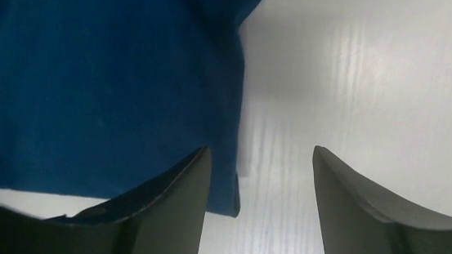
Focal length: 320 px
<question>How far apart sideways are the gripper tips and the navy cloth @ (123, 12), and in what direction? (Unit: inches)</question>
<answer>For the navy cloth @ (123, 12): 3.2 in to the left.</answer>
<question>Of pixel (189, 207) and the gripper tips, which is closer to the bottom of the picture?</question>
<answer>Pixel (189, 207) is nearer the bottom of the picture than the gripper tips.</answer>
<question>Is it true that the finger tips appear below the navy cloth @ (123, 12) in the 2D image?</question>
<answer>Yep.</answer>
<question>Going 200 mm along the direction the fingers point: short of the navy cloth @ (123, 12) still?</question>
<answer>nope</answer>
